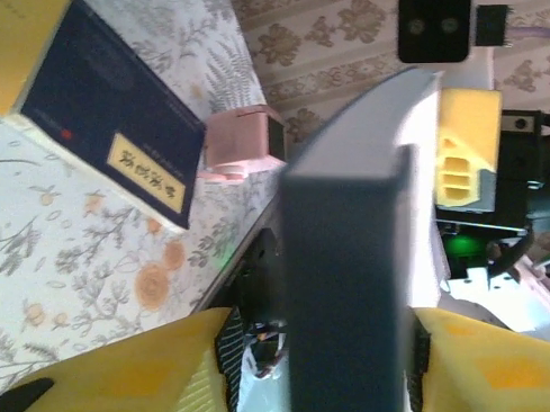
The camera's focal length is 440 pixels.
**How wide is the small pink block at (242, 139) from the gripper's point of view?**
8.9 centimetres

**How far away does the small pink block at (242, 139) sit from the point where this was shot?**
46.3 centimetres

